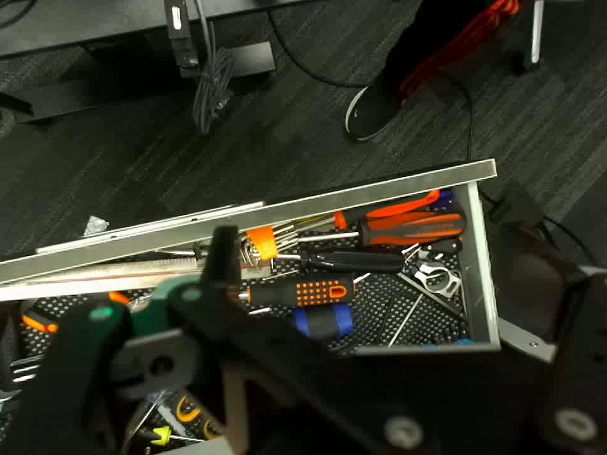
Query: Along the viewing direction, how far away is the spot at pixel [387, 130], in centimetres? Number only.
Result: 122.9
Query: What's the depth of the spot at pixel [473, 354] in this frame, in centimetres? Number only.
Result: 9.3
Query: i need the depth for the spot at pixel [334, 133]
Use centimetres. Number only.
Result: 122.9
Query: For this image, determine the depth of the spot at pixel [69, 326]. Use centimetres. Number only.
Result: 9.9
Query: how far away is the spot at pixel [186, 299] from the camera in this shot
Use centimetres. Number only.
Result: 11.0
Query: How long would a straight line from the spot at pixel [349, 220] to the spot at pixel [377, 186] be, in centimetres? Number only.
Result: 4.9
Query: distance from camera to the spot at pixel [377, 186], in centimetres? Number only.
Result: 42.8
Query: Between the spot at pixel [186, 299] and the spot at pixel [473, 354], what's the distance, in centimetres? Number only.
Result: 6.5
